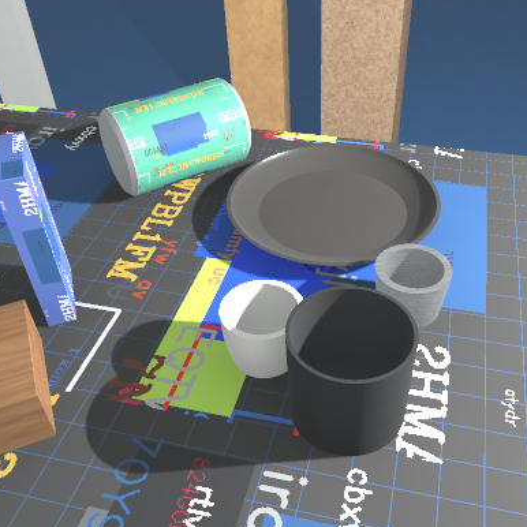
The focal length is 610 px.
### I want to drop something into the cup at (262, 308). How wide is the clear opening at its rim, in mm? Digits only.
43

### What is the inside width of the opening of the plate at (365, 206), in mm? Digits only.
163

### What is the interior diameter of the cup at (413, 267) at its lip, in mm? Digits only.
40

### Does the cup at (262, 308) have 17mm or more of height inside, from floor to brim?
Yes

